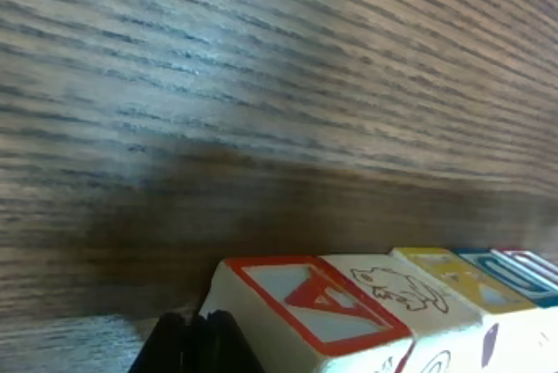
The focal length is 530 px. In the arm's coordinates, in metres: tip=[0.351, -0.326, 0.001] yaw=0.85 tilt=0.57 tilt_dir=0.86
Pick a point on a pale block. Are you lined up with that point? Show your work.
Pale block: pixel (331, 342)
Spot straight below the gripper: (166, 301)
Offset right in the picture ≈ 0.019 m
Offset up in the picture ≈ 0.003 m
Picture right, in the arm's axes = (cos(yaw), sin(yaw)) = (cos(0.85), sin(0.85)) = (0.660, 0.751)
Picture up, in the arm's axes = (-sin(yaw), cos(yaw)) = (-0.751, 0.660)
Move = offset right * picture right + offset up * picture up = 0.019 * (0.660, 0.751) + 0.003 * (-0.751, 0.660) = (0.010, 0.016) m
Goal = tip + move = (0.351, -0.326) + (0.010, 0.016) = (0.361, -0.310) m
Length of the move = sqrt(0.010^2 + 0.016^2) = 0.019 m
Lined up (within 0.02 m)? 0.019 < 0.02, so yes
